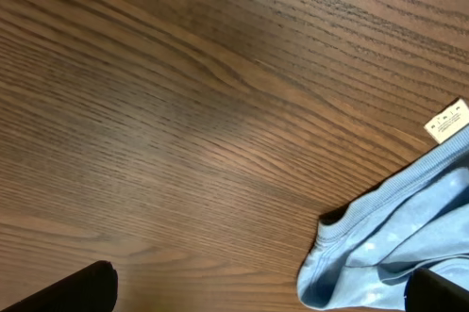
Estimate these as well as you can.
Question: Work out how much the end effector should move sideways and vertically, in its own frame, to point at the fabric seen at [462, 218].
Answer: 6.1 inches to the right; 2.5 inches down

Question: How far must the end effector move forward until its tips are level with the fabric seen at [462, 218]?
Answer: about 4.9 inches

